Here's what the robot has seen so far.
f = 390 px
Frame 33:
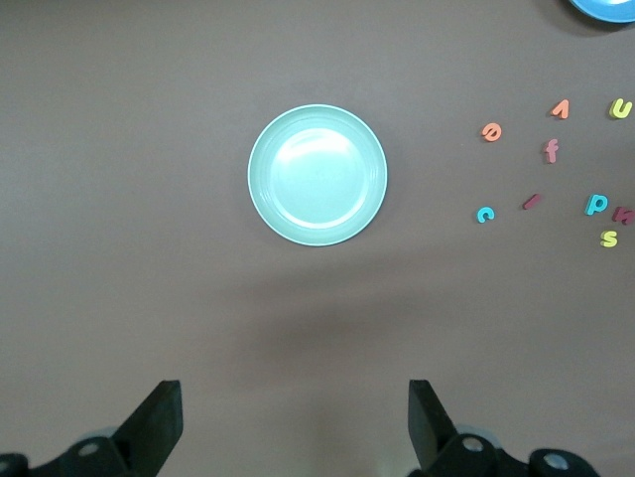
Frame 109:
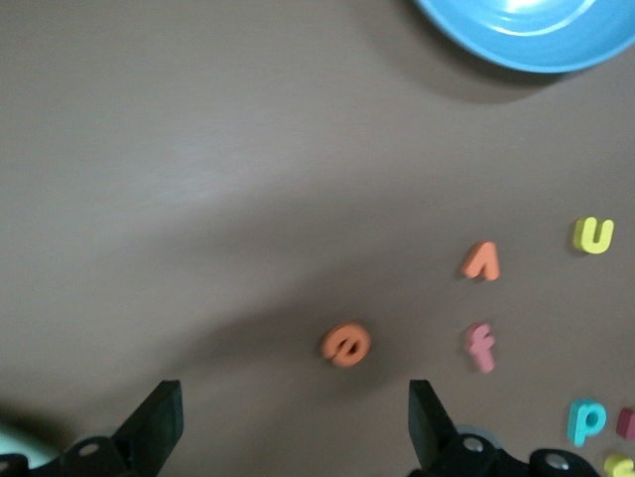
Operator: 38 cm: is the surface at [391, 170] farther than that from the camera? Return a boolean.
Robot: false
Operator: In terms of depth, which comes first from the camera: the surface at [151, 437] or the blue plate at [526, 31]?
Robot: The closer one is the surface at [151, 437].
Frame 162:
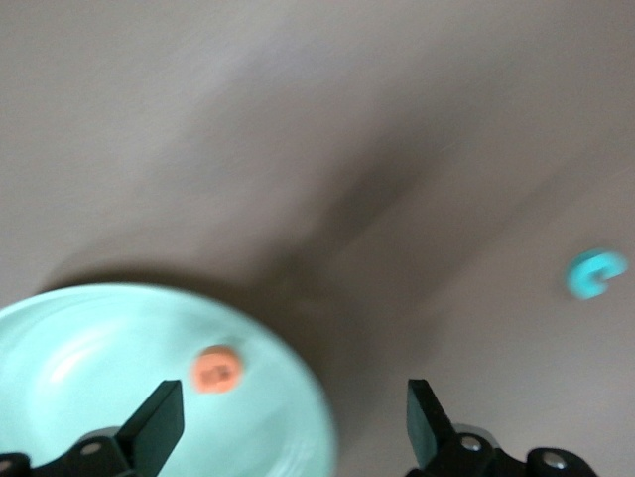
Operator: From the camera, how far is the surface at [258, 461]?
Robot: The camera is 22.5 cm from the surface at [258, 461].
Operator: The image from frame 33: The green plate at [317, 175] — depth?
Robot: Looks like 56.4 cm.
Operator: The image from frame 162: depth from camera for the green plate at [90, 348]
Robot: Its depth is about 19.6 cm.
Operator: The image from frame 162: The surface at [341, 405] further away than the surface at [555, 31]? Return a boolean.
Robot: true
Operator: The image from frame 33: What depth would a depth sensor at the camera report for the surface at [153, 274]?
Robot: Somewhere near 59.5 cm.
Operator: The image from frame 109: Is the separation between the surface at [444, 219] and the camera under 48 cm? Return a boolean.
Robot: true
